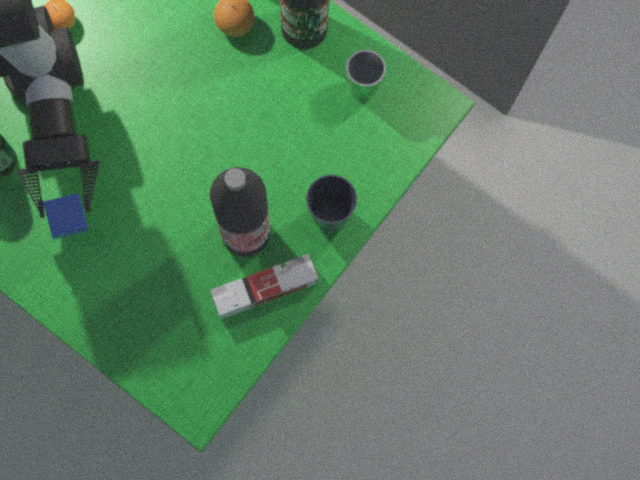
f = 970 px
Not the pixel distance, the real one: how far is the cup @ x=365, y=73 from the bottle @ x=241, y=211?
A. 0.3 m
B. 0.7 m
C. 1.0 m
D. 0.5 m
D
Taking depth into account, what's the distance between pixel x=13, y=44 and the cube @ x=65, y=216?
A. 1.1 m
B. 0.3 m
C. 0.6 m
D. 2.2 m
B
camera to the cup @ x=365, y=73 distance pls
A. 1.8 m
B. 10.2 m
C. 5.7 m
D. 3.2 m
A
What's the depth to the bottle @ x=241, y=211?
A. 1.5 m
B. 3.0 m
C. 0.7 m
A
distance from camera to the box @ x=264, y=286?
A. 3.5 m
B. 1.7 m
B
